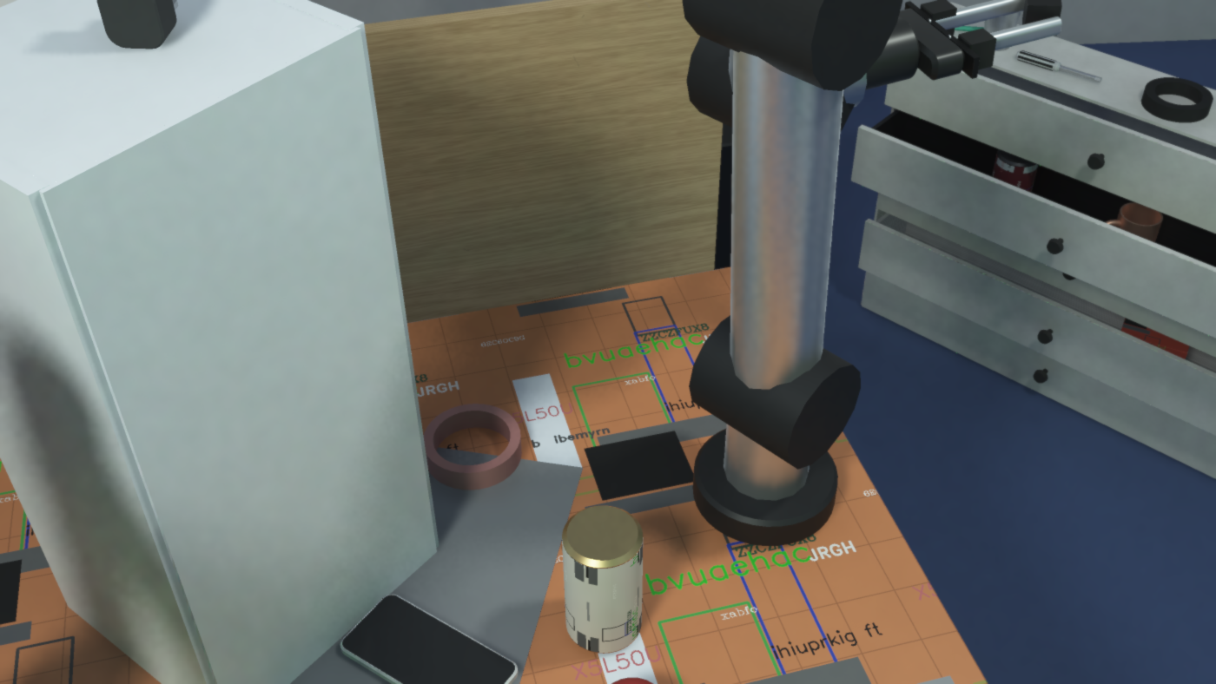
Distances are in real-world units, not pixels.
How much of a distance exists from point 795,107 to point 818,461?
434 millimetres

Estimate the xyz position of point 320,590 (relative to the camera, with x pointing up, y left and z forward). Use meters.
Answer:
(-0.205, 0.237, 1.059)

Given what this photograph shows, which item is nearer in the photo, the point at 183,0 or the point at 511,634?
the point at 183,0

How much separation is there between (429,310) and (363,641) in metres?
0.585

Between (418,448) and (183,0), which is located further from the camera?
(418,448)

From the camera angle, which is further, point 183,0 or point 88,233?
point 183,0

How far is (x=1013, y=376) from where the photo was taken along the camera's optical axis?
256.1 cm

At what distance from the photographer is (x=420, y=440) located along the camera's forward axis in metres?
1.095

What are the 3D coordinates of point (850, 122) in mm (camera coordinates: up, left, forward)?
(568, -629, 3324)

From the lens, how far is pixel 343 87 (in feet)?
2.780

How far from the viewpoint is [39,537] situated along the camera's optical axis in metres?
1.072

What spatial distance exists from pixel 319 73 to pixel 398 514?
427 mm

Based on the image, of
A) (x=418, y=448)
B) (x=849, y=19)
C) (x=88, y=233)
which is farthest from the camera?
(x=418, y=448)

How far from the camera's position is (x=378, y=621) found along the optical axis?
1114 millimetres

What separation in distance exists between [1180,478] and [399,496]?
1779 millimetres

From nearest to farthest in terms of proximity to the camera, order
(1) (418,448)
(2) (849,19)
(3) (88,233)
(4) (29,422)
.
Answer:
(3) (88,233) < (2) (849,19) < (4) (29,422) < (1) (418,448)

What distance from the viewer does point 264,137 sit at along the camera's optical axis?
2.655 ft

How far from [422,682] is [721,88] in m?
0.563

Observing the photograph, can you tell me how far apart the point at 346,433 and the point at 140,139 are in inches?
13.02

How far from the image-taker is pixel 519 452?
126.3 cm

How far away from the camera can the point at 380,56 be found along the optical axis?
1368mm

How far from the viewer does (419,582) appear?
3.794ft

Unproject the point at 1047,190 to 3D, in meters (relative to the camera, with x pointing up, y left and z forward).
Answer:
(0.277, -0.803, 2.346)
